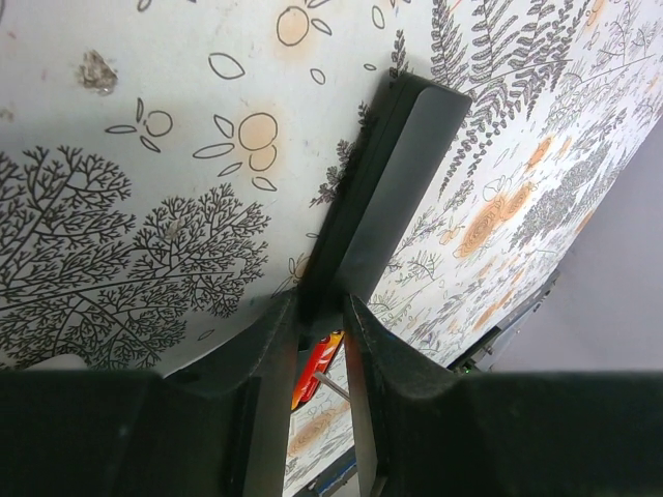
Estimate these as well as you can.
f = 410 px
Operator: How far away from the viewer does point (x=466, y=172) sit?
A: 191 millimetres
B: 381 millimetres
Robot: A
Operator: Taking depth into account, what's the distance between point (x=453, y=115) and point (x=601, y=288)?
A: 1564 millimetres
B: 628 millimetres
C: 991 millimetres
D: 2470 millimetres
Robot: B
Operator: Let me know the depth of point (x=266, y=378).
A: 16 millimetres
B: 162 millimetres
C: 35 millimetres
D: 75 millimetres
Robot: D
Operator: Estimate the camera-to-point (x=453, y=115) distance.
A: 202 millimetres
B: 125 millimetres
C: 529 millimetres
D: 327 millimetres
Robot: B
